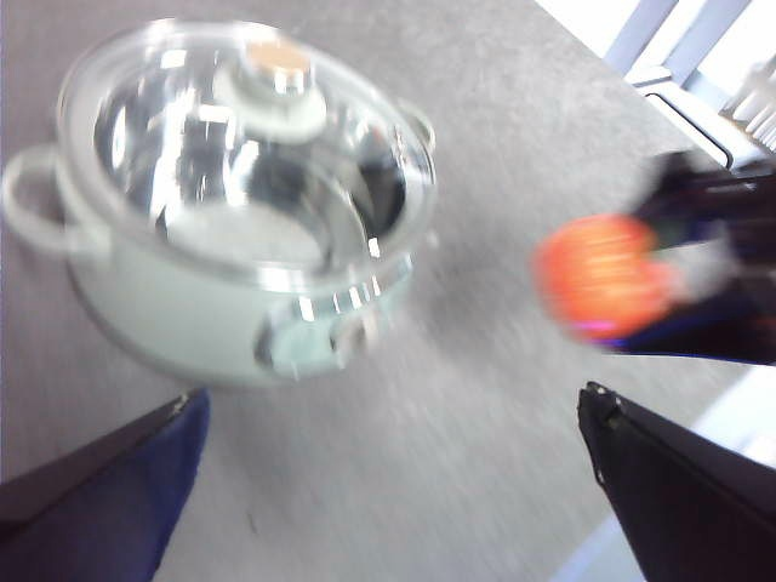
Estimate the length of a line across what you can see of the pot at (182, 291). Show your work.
Actual size ≈ 23.7 cm
Edges: (59, 97), (391, 305)
Size in the image = √((391 − 59)² + (305 − 97)²) = 392 px
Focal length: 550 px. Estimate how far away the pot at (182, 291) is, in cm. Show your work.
Distance = focal length × actual size ÷ size in the image = 550 × 23.7 ÷ 392 = 33.3 cm
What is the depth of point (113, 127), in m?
0.355
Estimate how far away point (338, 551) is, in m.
0.364
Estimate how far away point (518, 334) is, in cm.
52.9
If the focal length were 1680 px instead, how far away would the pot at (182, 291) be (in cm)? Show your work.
Distance = focal length × actual size ÷ size in the image = 1680 × 23.7 ÷ 392 = 101.6 cm
